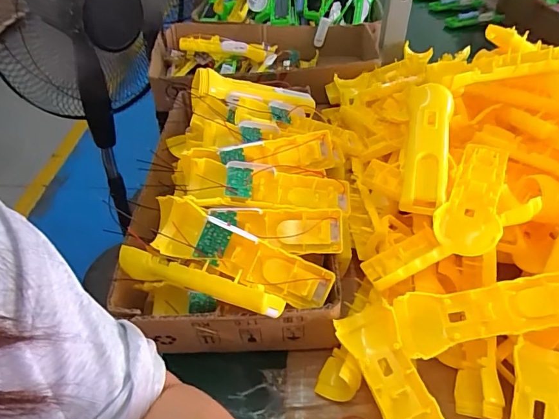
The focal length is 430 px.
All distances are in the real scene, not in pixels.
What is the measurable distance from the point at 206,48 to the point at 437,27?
757mm

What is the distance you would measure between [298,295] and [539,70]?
373 millimetres

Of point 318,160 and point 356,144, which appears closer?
point 318,160

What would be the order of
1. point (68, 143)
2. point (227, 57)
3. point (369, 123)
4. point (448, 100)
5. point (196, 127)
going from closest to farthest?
point (448, 100)
point (196, 127)
point (369, 123)
point (227, 57)
point (68, 143)

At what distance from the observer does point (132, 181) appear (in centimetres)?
113.1

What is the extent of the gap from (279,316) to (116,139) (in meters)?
0.832

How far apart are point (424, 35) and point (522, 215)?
3.288 ft

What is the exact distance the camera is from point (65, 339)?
0.802 ft

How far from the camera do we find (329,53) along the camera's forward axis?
3.041 feet

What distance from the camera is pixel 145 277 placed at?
405mm

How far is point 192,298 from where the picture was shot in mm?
403

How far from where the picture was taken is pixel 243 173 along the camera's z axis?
0.420 m

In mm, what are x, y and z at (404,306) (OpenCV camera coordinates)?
(106, 82, 360)

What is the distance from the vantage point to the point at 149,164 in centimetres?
108.6

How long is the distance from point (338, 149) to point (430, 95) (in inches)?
5.28

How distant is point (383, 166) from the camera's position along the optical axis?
49.3 centimetres

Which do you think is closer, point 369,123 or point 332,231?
point 332,231

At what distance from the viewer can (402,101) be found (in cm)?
59.2

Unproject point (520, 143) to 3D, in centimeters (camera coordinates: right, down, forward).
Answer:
(27.0, -7.4, 47.3)

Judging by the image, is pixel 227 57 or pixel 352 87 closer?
pixel 352 87

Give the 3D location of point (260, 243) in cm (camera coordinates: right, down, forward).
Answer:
(-1.7, 3.0, 38.1)

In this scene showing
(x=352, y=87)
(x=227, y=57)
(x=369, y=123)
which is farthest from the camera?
(x=227, y=57)

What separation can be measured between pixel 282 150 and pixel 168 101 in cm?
40.6
